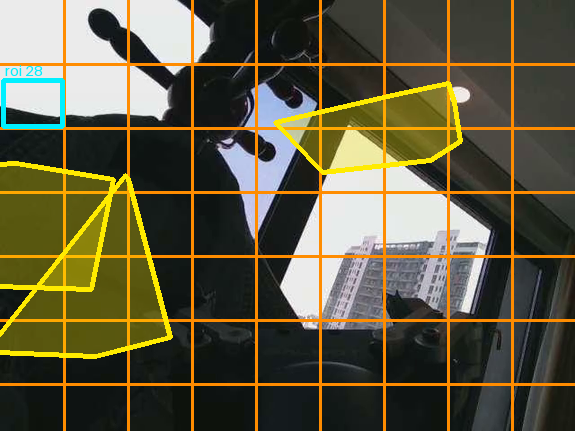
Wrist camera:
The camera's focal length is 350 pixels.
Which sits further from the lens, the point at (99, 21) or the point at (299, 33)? The point at (99, 21)
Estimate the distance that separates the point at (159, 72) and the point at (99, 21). Around 8.3 centimetres
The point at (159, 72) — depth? Around 37.3 centimetres
